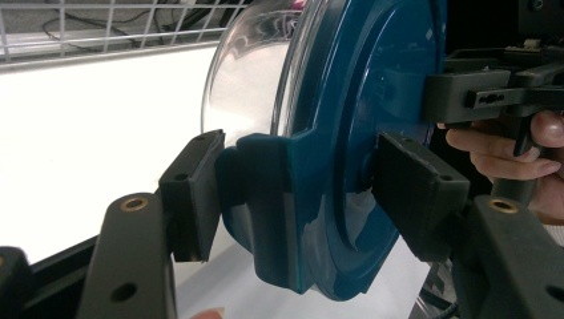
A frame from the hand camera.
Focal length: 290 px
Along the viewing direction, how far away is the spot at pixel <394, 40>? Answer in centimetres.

10.6cm.

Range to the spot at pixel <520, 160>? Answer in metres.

0.205m.

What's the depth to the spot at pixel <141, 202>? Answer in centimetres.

7.3cm.

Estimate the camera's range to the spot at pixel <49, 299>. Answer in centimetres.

5.9cm.

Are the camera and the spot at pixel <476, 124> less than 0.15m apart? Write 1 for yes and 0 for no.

0

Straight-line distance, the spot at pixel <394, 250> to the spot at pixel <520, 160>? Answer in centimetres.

38.9cm.

